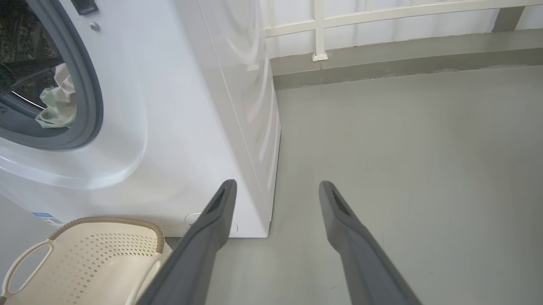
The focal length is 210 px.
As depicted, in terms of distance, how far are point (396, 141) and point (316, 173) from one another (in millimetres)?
242

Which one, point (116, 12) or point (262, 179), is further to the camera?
point (262, 179)

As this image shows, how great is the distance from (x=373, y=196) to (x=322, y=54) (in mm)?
632

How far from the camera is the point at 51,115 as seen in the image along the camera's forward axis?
31.5 centimetres

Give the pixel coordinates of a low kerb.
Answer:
(381, 59)

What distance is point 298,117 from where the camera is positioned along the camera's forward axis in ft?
2.330

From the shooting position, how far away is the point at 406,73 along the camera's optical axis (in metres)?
0.776

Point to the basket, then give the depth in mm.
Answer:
(106, 220), 380 mm

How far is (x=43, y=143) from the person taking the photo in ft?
1.011

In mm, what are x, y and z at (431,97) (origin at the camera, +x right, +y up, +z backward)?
(528, 174, -661)

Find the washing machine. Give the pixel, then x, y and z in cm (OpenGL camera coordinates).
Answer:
(169, 126), at (-11.8, 2.8, -23.7)

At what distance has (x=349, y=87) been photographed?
785mm

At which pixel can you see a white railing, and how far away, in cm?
(318, 29), 77.6 cm

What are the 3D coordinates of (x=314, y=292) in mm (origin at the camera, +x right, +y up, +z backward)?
(71, -235, -332)

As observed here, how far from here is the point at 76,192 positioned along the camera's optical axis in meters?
0.355

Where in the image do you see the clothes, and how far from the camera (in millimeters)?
(57, 104), 288 millimeters

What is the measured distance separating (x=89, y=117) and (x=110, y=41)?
12.1 centimetres

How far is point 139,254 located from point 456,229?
63.7 centimetres

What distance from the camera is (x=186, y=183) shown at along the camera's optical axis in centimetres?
30.6

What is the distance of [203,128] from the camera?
0.766ft

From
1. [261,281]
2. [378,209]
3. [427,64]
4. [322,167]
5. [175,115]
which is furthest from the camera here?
[427,64]

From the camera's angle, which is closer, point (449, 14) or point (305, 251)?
point (305, 251)
